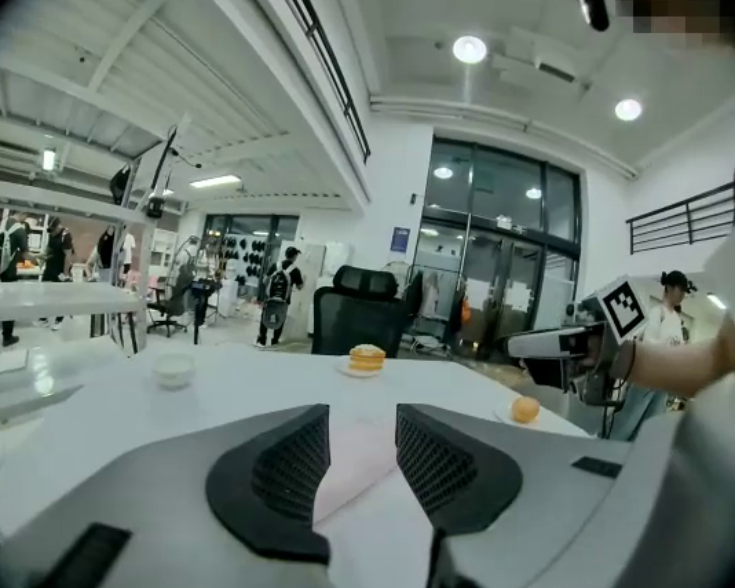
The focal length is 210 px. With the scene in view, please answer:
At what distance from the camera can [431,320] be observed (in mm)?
3776

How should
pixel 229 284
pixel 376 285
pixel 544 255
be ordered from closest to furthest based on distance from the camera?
pixel 376 285
pixel 544 255
pixel 229 284

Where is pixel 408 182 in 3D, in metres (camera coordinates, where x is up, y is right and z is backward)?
(2.135, 0.777, -3.681)

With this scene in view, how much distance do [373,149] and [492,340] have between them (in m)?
4.446

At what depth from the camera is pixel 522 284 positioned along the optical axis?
3.509 metres

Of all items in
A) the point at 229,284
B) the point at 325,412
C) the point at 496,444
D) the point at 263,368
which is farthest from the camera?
the point at 229,284

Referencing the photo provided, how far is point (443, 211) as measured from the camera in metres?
3.744

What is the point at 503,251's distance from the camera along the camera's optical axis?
11.787 ft

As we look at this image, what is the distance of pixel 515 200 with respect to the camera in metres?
3.497

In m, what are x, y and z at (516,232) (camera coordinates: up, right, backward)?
(1.227, 2.914, -3.495)

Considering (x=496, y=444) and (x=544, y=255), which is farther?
(x=544, y=255)

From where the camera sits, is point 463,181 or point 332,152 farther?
point 463,181

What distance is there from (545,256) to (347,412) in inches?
188.80

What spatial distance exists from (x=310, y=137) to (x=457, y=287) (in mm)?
3273

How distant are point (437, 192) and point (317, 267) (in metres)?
2.741

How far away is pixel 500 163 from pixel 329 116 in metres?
3.719

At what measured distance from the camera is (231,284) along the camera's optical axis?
4081 millimetres

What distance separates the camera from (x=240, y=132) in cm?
199.3

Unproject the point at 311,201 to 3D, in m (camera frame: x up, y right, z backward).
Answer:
(1.862, -1.113, -3.916)

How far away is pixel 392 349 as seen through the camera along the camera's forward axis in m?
1.075

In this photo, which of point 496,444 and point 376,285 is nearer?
point 496,444

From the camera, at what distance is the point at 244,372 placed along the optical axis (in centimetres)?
46.8

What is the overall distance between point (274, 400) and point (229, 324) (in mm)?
4131
